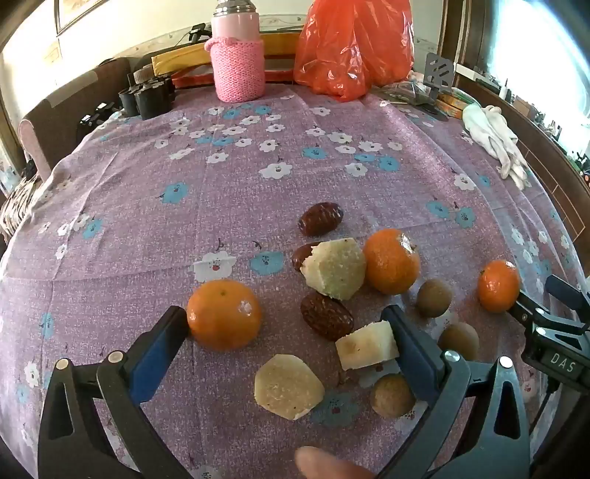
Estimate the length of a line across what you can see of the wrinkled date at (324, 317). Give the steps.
Actual span: about 1.9 cm
Edge pixels: (312, 330), (340, 302)
Apparent span = sqrt((340 - 312)^2 + (330 - 302)^2) = 40 px
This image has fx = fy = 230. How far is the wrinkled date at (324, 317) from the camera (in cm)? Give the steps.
Depth = focal length * actual span / apparent span = 230 * 1.9 / 40 = 10.9 cm
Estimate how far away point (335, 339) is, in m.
0.100
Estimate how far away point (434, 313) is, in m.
0.098
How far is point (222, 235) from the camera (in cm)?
14.3
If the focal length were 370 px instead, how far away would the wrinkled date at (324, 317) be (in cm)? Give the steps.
Depth = focal length * actual span / apparent span = 370 * 1.9 / 40 = 17.6 cm
